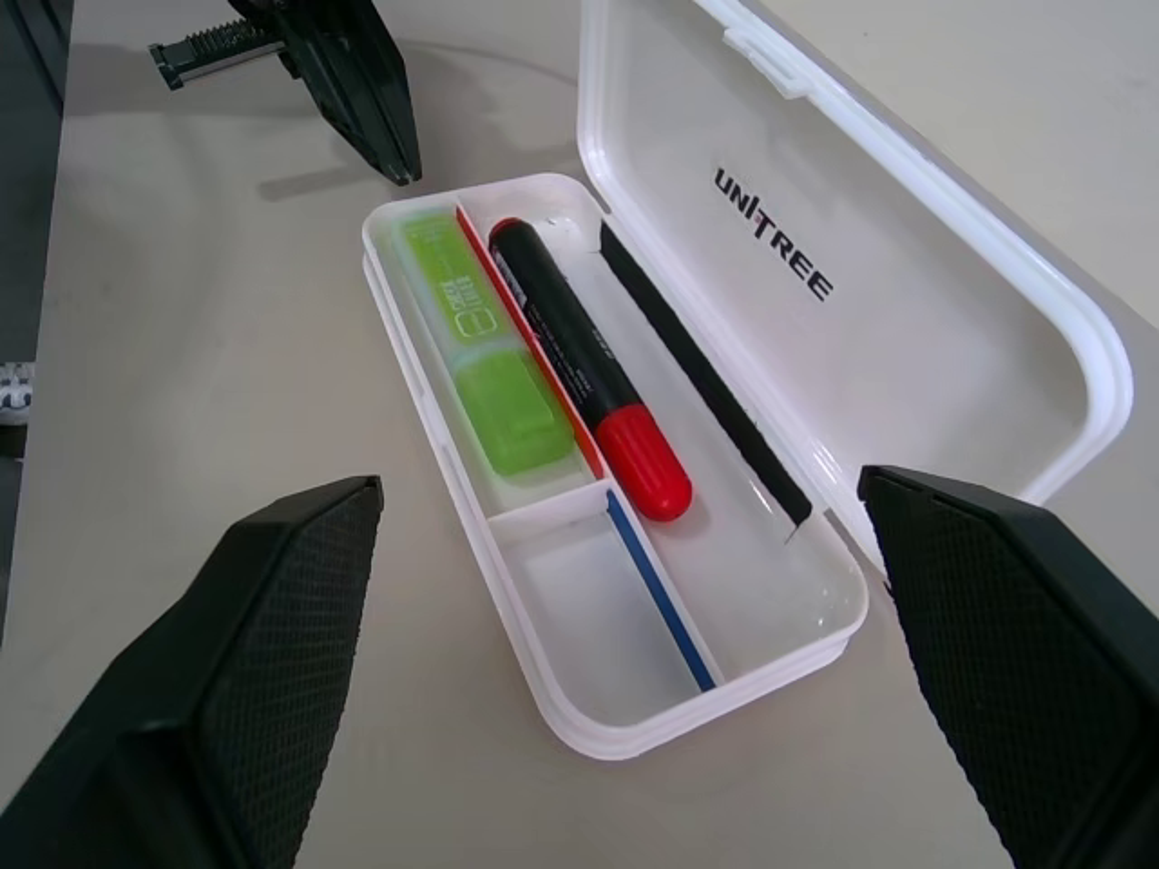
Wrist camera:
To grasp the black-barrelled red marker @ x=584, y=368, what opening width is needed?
0.019 m.
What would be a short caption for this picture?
Stationery case between robot gripper fingers
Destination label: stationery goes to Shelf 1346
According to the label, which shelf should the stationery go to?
Shelf 1346
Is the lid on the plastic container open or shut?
Open
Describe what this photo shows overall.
A white plastic case with UNITREE printed inside its raised lid sits on a pale tabletop. Its compartments hold a black marker with a red cap and a lime-green plastic item, with coloured strips along the dividers. Dark gripper fingers reach in from the lower corners, and another black device is at the upper left.
